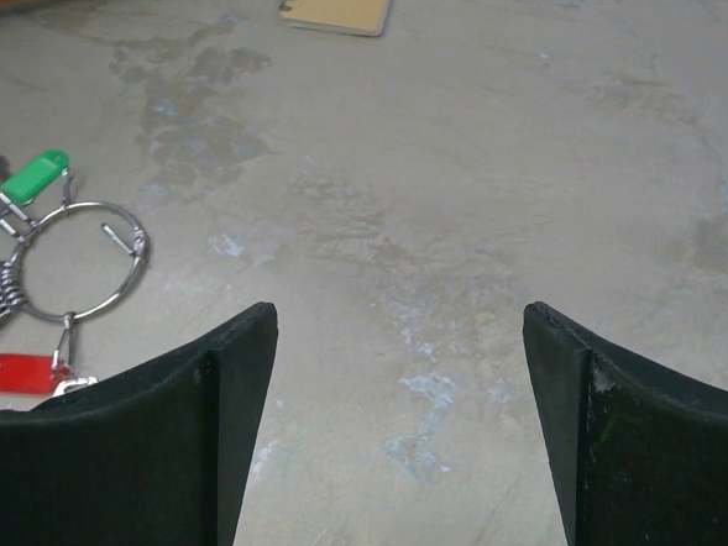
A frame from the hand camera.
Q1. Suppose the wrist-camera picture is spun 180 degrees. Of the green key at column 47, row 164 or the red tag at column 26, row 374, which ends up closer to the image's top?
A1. The red tag.

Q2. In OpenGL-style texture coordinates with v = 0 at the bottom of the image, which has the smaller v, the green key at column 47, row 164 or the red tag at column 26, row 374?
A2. The red tag.

